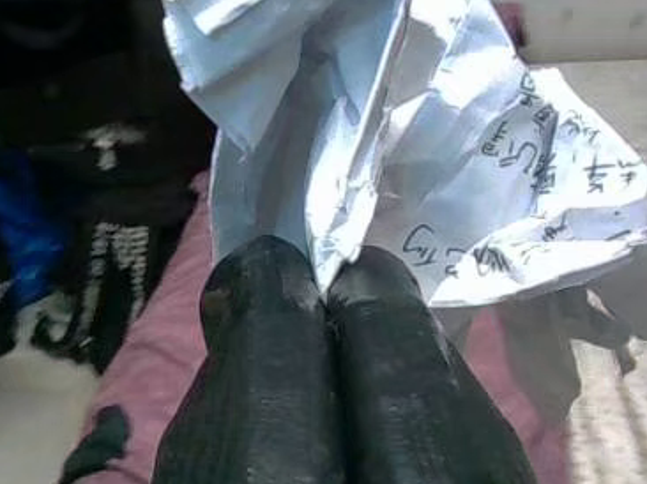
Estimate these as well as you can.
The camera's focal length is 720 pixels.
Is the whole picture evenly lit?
No, parts of the right side are very bright while the upper left is very dark.

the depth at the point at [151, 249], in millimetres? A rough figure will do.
1123 millimetres

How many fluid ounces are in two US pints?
32 US fluid ounces.

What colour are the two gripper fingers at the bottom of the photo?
The two gripper fingers are black.

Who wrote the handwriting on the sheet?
The photo doesn't show who wrote it, so I can't tell.

